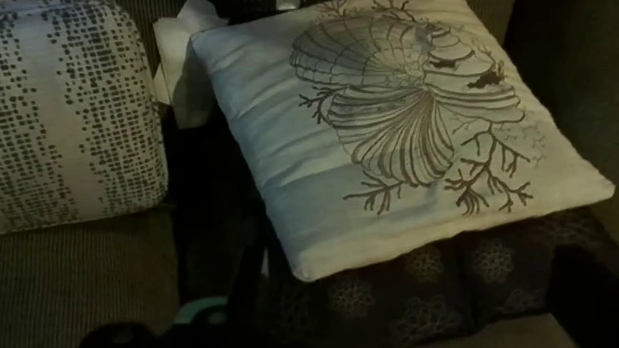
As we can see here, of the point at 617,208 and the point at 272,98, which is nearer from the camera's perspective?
the point at 272,98

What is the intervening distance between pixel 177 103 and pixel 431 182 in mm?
410

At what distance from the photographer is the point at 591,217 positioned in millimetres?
680

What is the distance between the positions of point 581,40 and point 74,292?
2.643 ft

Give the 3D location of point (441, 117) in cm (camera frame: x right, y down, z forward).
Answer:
(15.1, -6.4, 60.9)

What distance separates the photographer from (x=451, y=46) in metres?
0.683

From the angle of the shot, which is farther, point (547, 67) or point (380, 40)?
point (547, 67)

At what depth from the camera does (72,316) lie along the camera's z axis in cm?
64.0

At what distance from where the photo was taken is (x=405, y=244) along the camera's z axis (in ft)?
1.738

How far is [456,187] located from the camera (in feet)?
1.831

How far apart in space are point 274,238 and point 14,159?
311 mm

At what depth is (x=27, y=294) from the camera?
0.644 metres

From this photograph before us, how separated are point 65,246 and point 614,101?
812 mm

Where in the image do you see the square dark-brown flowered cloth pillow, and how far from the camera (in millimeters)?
(435, 292), 619 millimeters

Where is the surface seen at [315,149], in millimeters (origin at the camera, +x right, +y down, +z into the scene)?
(7, -26, 578)

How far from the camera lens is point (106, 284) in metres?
0.683

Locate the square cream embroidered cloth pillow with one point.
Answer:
[395, 134]

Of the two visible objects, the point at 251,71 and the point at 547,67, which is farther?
the point at 547,67

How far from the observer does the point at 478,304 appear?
2.081 feet
